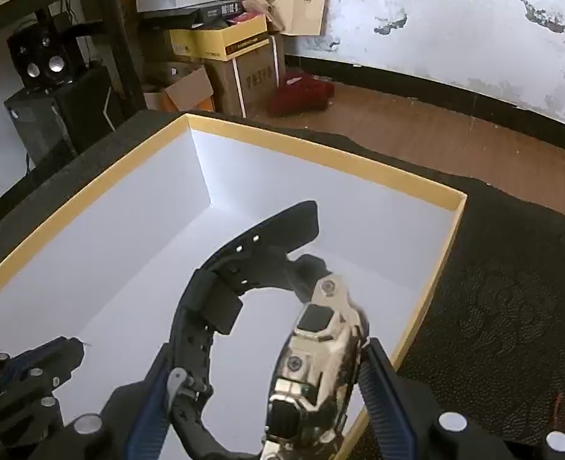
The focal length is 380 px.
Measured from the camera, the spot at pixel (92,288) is 290 mm away.
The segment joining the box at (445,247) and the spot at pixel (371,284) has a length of 118 mm.
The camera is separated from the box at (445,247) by 189 mm.
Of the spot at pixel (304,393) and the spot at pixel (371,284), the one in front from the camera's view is the spot at pixel (304,393).
